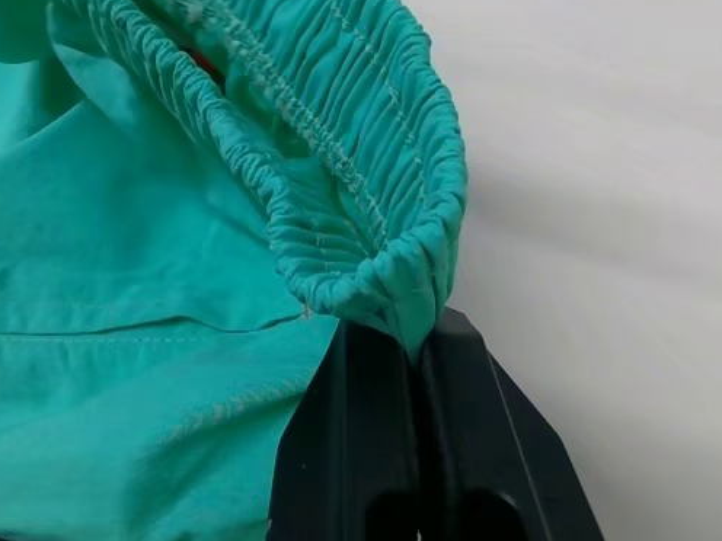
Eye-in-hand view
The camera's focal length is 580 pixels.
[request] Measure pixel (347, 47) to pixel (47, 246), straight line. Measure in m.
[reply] 0.084
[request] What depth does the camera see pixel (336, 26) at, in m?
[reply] 0.097
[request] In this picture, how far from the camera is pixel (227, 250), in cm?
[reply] 13.1
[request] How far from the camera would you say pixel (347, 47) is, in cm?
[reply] 9.6
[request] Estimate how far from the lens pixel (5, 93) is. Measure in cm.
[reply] 14.4
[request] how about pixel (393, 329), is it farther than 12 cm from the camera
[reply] no
